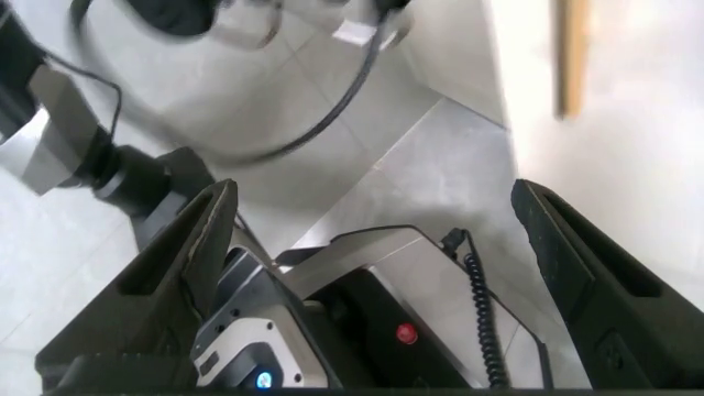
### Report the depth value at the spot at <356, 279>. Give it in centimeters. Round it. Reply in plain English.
The distance from the camera to the spot at <356, 279> is 59 centimeters.

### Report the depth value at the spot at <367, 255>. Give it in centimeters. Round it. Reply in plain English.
The distance from the camera to the spot at <367, 255> is 61 centimeters.

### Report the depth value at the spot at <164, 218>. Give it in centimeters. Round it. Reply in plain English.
The distance from the camera to the spot at <164, 218> is 49 centimeters.

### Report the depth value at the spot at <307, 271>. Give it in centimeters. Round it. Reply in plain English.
The distance from the camera to the spot at <307, 271> is 64 centimeters.

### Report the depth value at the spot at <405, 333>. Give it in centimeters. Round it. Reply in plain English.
The distance from the camera to the spot at <405, 333> is 52 centimeters.

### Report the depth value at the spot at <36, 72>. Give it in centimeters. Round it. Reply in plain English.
The distance from the camera to the spot at <36, 72> is 35 centimeters.

